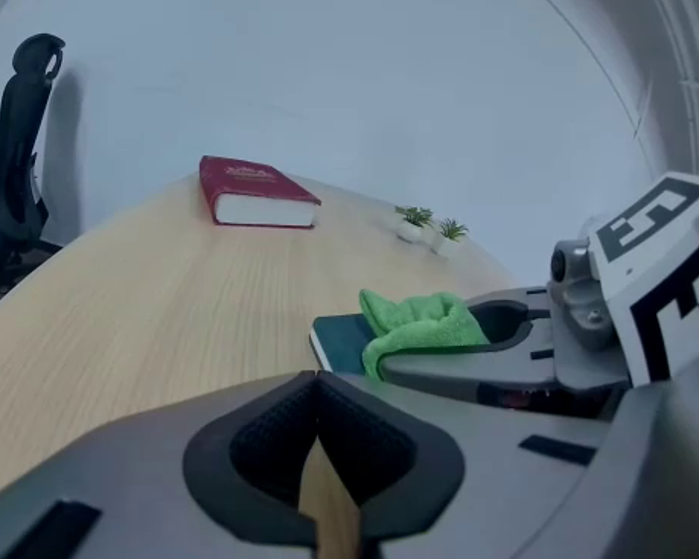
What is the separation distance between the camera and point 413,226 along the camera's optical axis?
515mm

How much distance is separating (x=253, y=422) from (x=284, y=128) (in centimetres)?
94.2

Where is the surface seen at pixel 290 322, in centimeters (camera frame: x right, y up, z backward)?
(-5.2, -3.9, -20.1)

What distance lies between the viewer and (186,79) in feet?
1.813

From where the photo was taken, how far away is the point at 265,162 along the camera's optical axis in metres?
0.793

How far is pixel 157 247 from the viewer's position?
201 mm

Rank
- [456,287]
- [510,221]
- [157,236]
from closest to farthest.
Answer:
[157,236] < [456,287] < [510,221]

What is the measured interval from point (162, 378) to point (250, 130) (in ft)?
2.998

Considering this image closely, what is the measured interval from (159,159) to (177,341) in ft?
3.355

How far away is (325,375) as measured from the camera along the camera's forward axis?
0.352 ft

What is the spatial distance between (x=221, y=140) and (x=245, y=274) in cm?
81.7

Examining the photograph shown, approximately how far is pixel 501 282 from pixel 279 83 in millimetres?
986

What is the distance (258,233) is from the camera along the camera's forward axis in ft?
1.021

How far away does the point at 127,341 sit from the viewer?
11.5cm

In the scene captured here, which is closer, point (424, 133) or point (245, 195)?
point (245, 195)

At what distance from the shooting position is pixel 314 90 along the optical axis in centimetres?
68.6

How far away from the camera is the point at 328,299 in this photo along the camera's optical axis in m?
0.250

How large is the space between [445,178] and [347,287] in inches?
36.88

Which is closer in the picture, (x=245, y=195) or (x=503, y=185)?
(x=245, y=195)

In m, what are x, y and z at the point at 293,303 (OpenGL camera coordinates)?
(-0.055, -0.025, -0.222)

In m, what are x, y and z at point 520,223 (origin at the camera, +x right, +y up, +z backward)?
(1.013, 0.307, -1.202)

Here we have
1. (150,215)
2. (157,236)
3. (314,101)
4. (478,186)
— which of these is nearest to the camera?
(157,236)

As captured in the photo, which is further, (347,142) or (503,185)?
(503,185)
